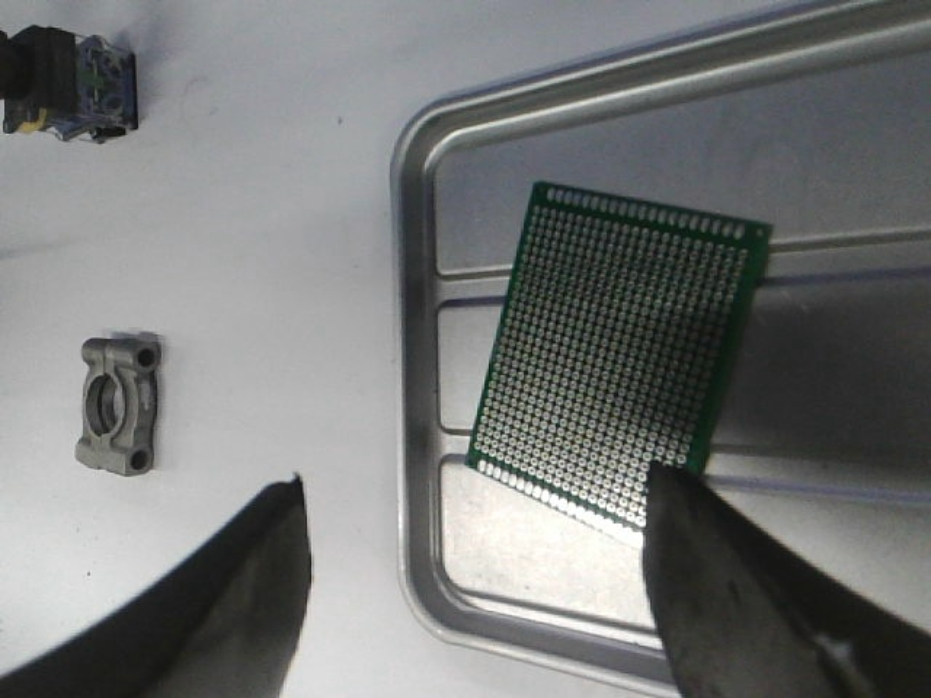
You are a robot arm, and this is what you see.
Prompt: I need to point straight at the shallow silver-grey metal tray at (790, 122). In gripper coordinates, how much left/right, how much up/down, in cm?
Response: The gripper should go 6.7 cm to the right and 5.9 cm up.

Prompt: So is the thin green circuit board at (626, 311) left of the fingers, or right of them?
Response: right

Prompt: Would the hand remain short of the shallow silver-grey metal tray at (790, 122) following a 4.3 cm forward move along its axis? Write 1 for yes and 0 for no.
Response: 1

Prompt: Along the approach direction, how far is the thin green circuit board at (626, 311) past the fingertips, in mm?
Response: 67 mm more.

